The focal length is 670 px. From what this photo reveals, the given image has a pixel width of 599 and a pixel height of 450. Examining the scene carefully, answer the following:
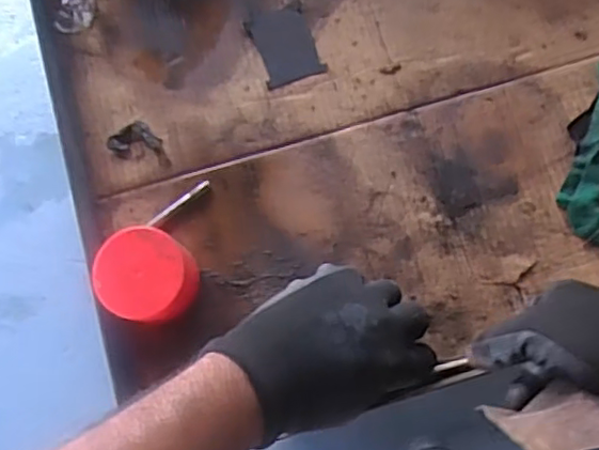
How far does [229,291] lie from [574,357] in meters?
0.256

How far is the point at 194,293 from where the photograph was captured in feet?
1.637

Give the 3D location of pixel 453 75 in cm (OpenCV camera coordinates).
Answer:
(12.4, -12.1, 54.1)

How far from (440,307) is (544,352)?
13.3cm

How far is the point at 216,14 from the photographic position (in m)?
0.561

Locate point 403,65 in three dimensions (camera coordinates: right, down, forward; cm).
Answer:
(8.4, -12.9, 54.3)

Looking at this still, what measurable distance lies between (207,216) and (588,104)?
0.311 metres

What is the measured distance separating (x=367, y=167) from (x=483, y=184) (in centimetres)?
8.9

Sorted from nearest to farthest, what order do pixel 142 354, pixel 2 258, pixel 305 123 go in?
pixel 142 354, pixel 305 123, pixel 2 258

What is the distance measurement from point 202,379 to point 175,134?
0.238m

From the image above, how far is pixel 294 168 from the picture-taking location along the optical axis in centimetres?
52.7

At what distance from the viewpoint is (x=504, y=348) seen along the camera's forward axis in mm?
397

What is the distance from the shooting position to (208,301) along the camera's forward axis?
0.510 metres

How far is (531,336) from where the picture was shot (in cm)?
37.6

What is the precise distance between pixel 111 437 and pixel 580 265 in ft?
1.157

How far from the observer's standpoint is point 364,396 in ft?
1.319

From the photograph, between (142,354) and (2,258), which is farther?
(2,258)

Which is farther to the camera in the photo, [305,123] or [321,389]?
[305,123]

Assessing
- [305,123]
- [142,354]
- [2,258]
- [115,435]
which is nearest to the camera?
[115,435]

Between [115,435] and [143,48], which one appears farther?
[143,48]

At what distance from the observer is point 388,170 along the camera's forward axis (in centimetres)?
52.2

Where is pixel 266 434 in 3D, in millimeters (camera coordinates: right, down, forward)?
(-19, 118, 379)

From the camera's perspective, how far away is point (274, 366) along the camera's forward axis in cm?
38.4
